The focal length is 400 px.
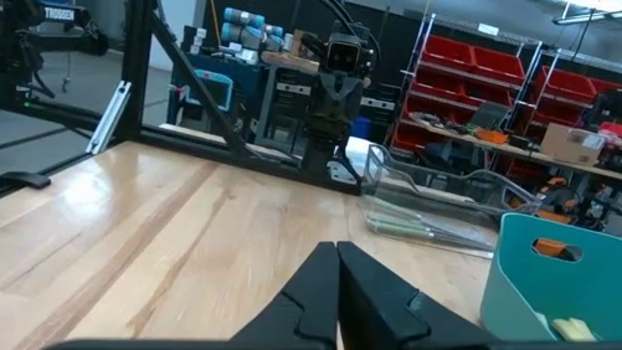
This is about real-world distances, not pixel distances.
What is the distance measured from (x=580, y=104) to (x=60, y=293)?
5067 mm

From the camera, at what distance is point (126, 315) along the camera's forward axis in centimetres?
32.1

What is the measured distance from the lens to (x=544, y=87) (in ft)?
14.24

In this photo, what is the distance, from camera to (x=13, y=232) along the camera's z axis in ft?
1.27

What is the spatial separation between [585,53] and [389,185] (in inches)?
201.78

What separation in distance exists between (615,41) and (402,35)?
7.750ft

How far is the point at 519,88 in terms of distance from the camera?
14.166 ft

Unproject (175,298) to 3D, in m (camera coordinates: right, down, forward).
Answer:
(-0.125, 0.113, 0.359)

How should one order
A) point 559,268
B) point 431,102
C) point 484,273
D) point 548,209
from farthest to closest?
point 431,102
point 548,209
point 484,273
point 559,268

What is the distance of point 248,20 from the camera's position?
269.3 cm

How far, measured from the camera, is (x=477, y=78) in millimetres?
4339

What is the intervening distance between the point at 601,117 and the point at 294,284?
4.93m

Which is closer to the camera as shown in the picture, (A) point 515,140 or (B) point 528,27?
(A) point 515,140

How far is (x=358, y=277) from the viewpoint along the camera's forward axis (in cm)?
8.2

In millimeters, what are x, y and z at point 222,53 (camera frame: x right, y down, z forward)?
(-614, -834, 2773)

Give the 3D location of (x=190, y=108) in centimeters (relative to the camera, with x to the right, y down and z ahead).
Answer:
(-86.4, -47.2, 284.5)

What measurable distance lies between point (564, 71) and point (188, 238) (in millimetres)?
5126

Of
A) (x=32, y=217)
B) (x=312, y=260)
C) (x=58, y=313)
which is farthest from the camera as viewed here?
(x=32, y=217)

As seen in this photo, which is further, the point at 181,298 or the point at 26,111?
the point at 26,111

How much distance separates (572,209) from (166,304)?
11.276 ft

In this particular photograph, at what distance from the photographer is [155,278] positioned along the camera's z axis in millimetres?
379

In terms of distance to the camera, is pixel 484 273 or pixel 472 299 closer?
pixel 472 299

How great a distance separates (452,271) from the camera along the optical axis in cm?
56.1
